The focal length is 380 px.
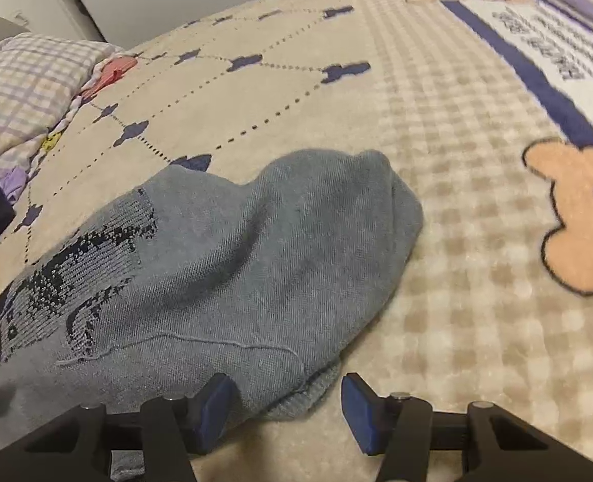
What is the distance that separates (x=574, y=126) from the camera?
227 millimetres

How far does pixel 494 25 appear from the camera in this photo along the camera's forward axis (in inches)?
15.71

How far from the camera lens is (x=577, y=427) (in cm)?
11.3

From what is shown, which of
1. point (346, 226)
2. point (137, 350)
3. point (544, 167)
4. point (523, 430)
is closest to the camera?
point (523, 430)

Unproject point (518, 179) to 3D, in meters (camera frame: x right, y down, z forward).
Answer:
(0.142, -0.043, 0.211)

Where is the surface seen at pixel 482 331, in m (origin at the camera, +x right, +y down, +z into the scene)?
(0.088, 0.040, 0.160)

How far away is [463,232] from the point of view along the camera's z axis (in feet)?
0.657

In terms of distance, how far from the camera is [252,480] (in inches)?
5.70

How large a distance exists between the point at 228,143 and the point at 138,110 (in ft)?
0.987

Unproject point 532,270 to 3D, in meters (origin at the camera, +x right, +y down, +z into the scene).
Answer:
(0.123, 0.011, 0.170)

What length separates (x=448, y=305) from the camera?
0.176 m

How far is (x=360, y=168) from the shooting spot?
16.9 centimetres

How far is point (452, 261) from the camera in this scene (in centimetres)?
19.1

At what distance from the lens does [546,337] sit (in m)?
0.145

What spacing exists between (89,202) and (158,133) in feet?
0.420

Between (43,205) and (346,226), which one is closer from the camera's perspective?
(346,226)

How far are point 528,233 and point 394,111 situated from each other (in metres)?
0.168

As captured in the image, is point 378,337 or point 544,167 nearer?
point 378,337

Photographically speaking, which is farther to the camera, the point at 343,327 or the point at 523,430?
the point at 343,327

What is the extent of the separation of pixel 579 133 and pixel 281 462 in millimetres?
298

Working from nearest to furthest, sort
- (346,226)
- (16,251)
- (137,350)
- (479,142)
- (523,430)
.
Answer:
(523,430) < (137,350) < (346,226) < (479,142) < (16,251)

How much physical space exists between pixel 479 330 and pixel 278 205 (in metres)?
0.110

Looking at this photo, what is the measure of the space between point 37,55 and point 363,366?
1.080m
